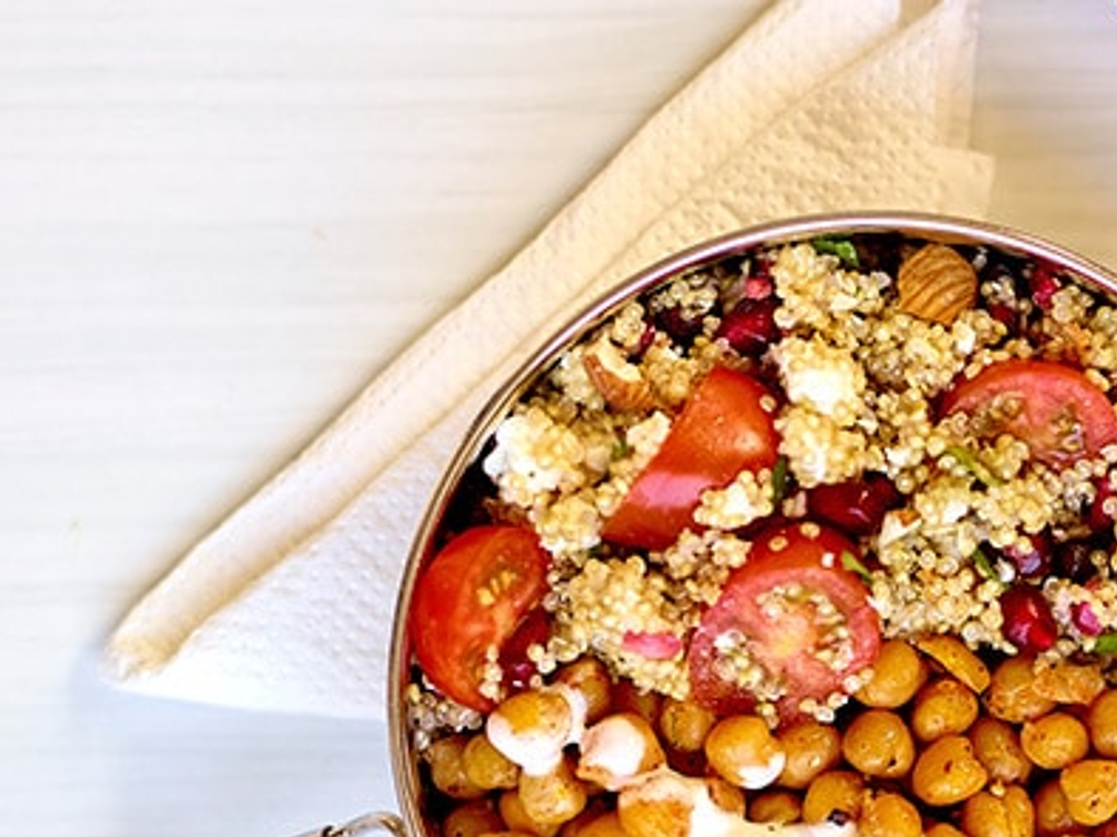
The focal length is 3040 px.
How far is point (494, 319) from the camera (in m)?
0.42
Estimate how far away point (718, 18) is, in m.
0.42
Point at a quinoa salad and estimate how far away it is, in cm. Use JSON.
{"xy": [866, 690], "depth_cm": 39.9}
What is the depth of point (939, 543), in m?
0.39
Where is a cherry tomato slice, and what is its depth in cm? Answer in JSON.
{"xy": [783, 628], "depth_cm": 39.0}
